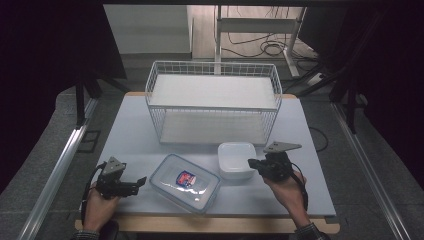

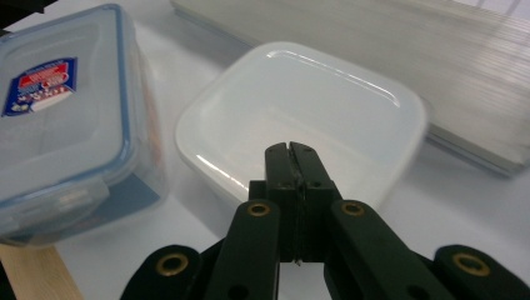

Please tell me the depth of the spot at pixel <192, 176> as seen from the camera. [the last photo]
221 mm

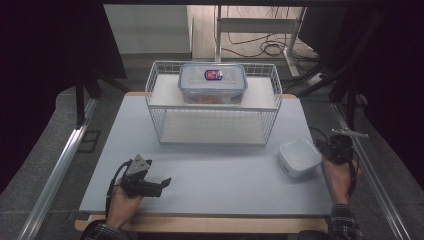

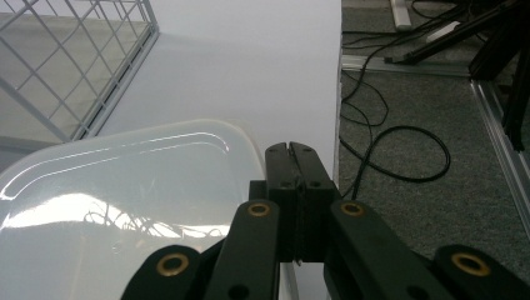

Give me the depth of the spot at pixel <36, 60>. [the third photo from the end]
215 mm

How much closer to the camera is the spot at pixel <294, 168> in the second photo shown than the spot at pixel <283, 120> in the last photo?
124 mm

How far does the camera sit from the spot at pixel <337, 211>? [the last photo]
70 mm

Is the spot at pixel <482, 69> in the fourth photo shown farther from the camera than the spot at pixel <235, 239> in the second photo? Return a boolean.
true

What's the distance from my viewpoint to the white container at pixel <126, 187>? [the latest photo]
179 mm

